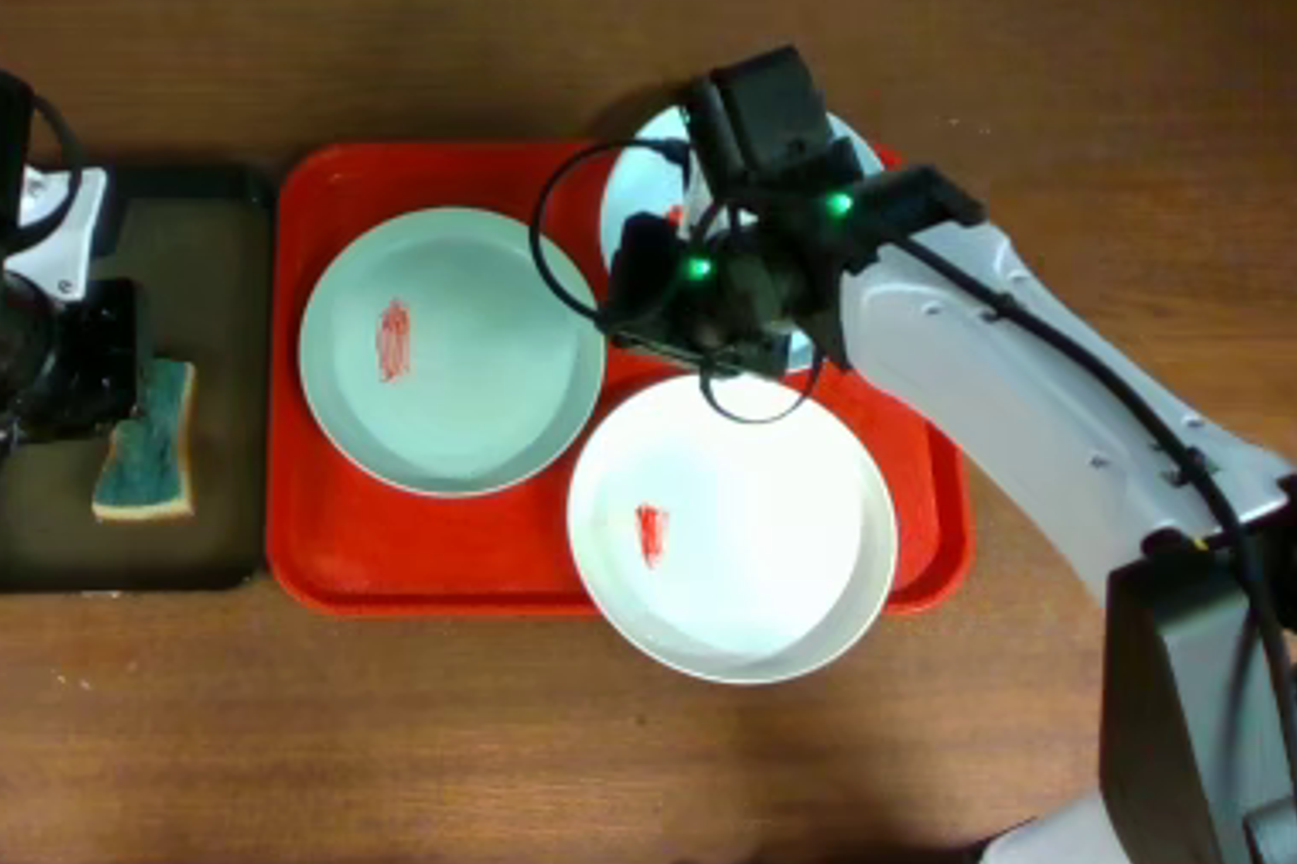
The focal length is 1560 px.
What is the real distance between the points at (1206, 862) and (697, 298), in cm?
36.1
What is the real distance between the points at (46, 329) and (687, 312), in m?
0.311
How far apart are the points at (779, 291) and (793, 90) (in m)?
0.106
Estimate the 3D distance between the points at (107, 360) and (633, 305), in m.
0.262
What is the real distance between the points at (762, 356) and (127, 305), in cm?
32.7
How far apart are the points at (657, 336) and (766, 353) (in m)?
0.065
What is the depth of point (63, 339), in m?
0.670
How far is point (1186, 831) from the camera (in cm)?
45.7
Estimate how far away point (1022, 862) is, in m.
0.645
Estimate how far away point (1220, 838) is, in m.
0.443
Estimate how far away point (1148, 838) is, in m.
0.482
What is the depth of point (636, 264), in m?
0.786
